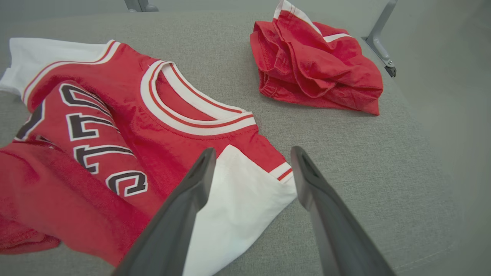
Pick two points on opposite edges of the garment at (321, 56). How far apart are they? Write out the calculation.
Actual size ≈ 15.1 cm
Edges: (251, 45), (375, 65)
Size in pixels = √((375 - 251)² + (65 - 45)²) = 126 px
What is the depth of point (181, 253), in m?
0.063
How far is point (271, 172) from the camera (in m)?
0.183
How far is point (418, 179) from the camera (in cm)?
20.4
